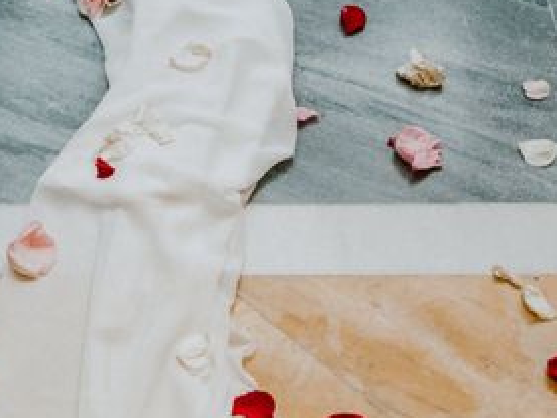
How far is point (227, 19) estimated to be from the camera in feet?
5.79

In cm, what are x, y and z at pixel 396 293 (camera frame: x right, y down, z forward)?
(18, 13, 164)

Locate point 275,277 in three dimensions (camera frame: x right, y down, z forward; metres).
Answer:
(-0.01, 0.10, 1.64)

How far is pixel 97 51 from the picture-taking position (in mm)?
1844

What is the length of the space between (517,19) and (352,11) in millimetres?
301

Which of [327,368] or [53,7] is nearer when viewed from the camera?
[327,368]

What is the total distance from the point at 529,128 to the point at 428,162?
0.66 feet

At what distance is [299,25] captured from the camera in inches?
75.3

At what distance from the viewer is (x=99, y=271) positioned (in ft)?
4.98

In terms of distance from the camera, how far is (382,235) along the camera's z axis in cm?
170

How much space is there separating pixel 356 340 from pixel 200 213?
294 mm

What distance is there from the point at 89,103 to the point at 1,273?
350mm

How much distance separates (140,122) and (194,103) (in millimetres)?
91

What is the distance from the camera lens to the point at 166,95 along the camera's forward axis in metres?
1.66

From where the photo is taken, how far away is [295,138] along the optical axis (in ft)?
5.81

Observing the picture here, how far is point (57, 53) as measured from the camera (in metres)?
1.84

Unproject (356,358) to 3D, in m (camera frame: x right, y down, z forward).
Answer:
(0.11, 0.22, 1.57)

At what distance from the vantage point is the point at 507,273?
1.67 meters

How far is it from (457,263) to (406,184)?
0.16 metres
